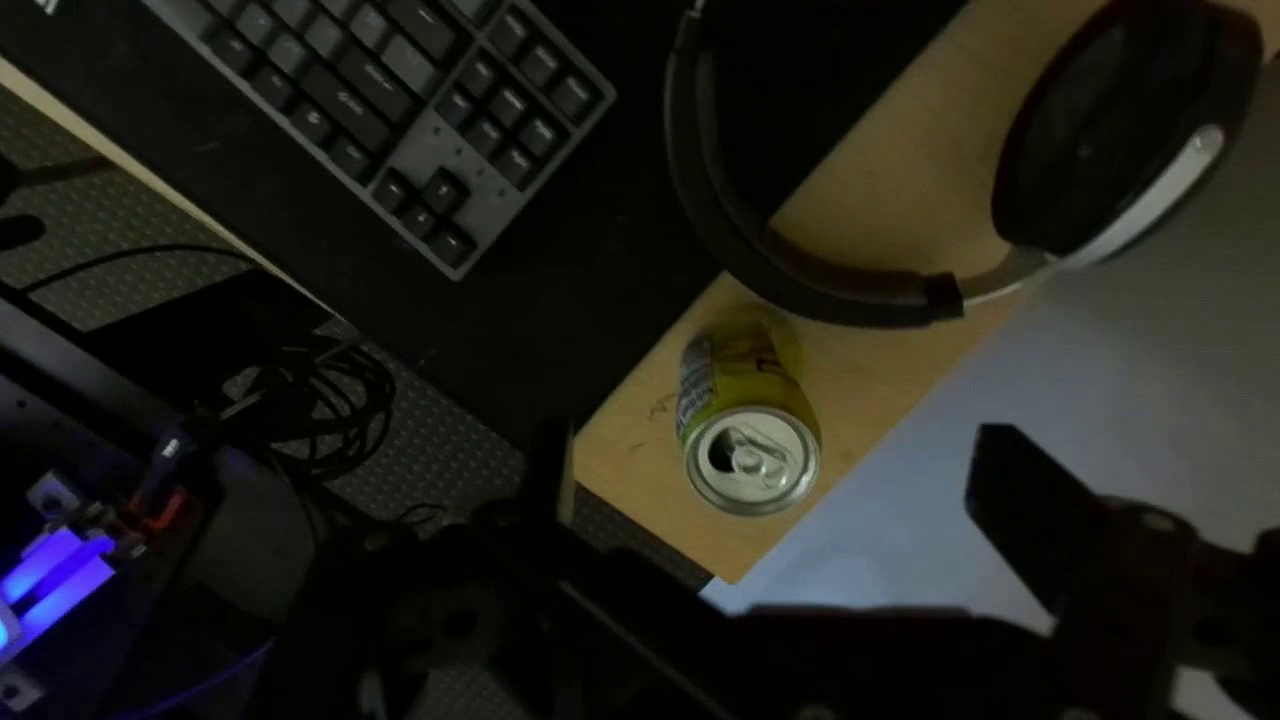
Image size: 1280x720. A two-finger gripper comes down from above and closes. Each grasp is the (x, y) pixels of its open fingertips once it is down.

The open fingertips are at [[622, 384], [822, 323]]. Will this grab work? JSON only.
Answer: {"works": false, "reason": "slips"}

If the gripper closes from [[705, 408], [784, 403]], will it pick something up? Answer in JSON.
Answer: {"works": false, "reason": "too_narrow"}

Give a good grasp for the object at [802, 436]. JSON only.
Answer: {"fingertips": [[657, 428], [838, 410]]}

